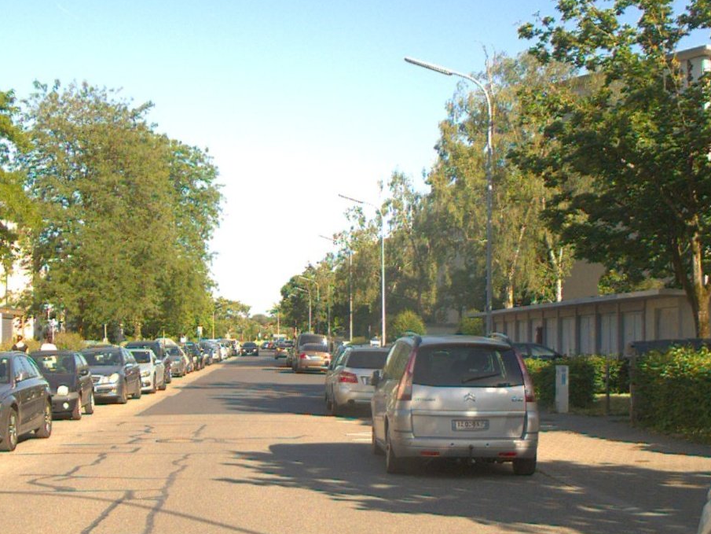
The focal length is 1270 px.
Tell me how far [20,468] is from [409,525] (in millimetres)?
6751

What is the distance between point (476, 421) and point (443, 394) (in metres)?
0.49

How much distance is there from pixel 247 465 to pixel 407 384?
2.25 meters

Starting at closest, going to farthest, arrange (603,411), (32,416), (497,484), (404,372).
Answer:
(497,484) → (404,372) → (32,416) → (603,411)

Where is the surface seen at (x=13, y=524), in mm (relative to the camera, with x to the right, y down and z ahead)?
(-2891, 2070, 10475)

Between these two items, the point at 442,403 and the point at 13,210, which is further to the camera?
the point at 13,210

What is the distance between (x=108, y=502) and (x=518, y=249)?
5927 centimetres

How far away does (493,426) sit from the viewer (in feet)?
48.6

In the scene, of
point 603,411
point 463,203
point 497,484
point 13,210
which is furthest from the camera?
point 463,203

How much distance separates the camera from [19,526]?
34.0 feet

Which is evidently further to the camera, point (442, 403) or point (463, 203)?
point (463, 203)

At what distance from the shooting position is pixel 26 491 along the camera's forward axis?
1289 cm

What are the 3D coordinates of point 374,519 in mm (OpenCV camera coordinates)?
(167, 2079, 10941)

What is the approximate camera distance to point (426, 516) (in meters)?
11.3

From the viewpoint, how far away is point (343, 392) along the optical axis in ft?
88.7

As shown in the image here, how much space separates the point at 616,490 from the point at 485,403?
6.16 ft

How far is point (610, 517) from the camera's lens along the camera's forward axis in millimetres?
11463

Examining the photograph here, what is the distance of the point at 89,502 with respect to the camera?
11794 mm

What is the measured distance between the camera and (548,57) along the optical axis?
102 feet

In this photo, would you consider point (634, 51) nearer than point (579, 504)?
No

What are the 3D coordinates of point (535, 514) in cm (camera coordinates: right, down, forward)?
(160, 211, 1141)

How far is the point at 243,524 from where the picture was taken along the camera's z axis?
34.4 ft

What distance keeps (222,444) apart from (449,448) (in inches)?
205
